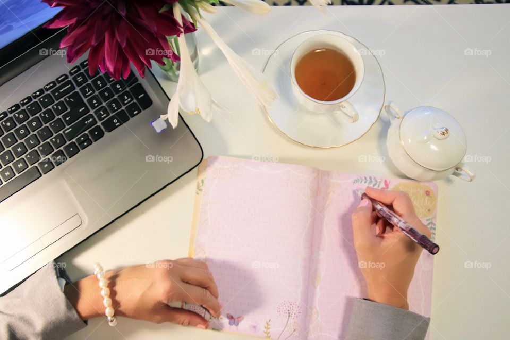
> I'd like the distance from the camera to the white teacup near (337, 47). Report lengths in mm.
~641 mm.
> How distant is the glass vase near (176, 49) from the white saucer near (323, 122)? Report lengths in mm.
~208 mm.
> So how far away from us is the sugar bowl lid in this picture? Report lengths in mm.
~620 mm.
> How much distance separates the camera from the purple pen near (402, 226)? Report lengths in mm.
~629 mm.
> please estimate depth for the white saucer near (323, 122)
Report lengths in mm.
~683 mm.
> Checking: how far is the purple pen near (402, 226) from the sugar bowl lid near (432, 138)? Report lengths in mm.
~110 mm.
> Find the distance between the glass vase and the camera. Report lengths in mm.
~621 mm.
